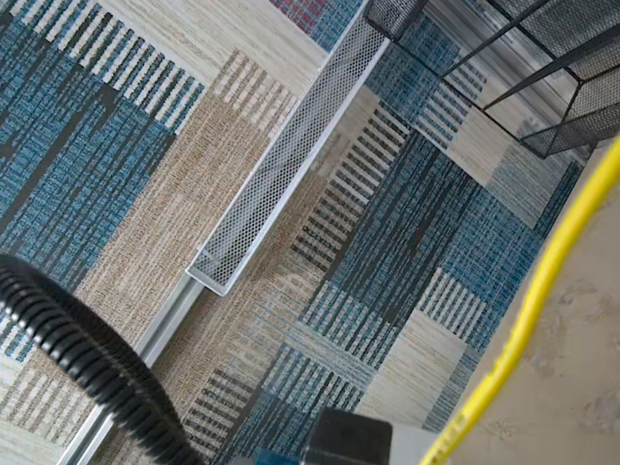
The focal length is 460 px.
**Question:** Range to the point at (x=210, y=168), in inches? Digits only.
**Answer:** 26.5

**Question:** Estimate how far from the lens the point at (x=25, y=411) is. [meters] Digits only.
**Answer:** 0.632

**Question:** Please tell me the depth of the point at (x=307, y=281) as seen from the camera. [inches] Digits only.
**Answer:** 26.8

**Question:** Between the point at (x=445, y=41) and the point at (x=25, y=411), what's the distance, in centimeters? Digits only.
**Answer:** 74.2

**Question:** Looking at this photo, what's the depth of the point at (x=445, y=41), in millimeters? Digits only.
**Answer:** 720

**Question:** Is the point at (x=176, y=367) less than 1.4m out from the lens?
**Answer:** yes

